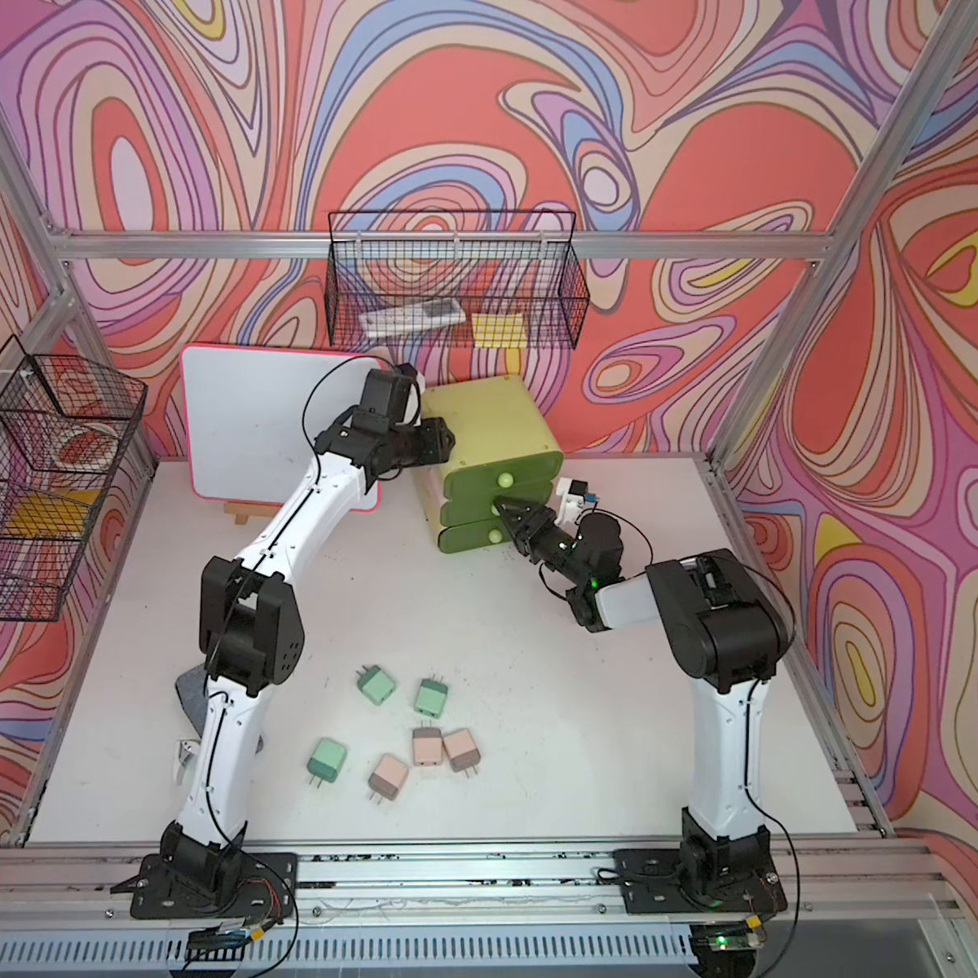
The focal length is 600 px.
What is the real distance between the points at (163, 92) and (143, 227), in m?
0.188
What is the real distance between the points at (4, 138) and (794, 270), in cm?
117.0
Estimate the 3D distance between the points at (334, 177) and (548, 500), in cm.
59.9
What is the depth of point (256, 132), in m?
0.817
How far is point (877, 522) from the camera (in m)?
0.842
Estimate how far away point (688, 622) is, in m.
0.589
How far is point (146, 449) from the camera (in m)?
1.214
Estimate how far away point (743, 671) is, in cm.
61.1
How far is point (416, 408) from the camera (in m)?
0.790
